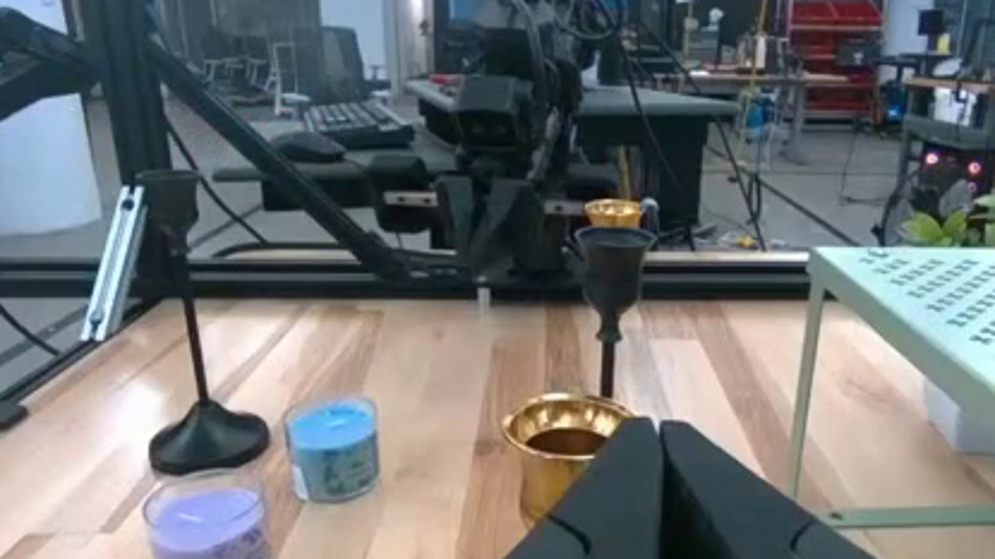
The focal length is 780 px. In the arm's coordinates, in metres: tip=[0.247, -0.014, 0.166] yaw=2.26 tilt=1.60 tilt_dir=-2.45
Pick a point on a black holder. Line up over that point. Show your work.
Black holder: at (617, 245)
Spot straight below the gripper: below the picture
Offset right in the picture: about 0.003 m
Offset up in the picture: about 0.201 m
Picture right, in the arm's axes = (cos(yaw), sin(yaw)) = (cos(2.26), sin(2.26)) = (-0.636, 0.772)
Picture up, in the arm's axes = (-sin(yaw), cos(yaw)) = (-0.772, -0.636)
Move = offset right * picture right + offset up * picture up = 0.003 * (-0.636, 0.772) + 0.201 * (-0.772, -0.636) = (-0.157, -0.126) m
Target = tip + move = (0.247, -0.014) + (-0.157, -0.126) = (0.090, -0.140) m
Distance to move = sqrt((-0.157)^2 + (-0.126)^2) = 0.201 m
Lined up before moving (within 0.02 m)? 0.201 >= 0.02, so no
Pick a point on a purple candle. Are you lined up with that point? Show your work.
Purple candle: at (207, 514)
Spot straight below the gripper: below the picture
Offset right in the picture: about -0.177 m
Offset up in the picture: about 0.207 m
Picture right, in the arm's axes = (cos(yaw), sin(yaw)) = (cos(2.26), sin(2.26)) = (-0.636, 0.772)
Picture up, in the arm's axes = (-sin(yaw), cos(yaw)) = (-0.772, -0.636)
Move = offset right * picture right + offset up * picture up = -0.177 * (-0.636, 0.772) + 0.207 * (-0.772, -0.636) = (-0.047, -0.268) m
Target = tip + move = (0.247, -0.014) + (-0.047, -0.268) = (0.200, -0.282) m
Distance to move = sqrt((-0.047)^2 + (-0.268)^2) = 0.272 m
Lined up (within 0.02 m)? 0.272 >= 0.02, so no
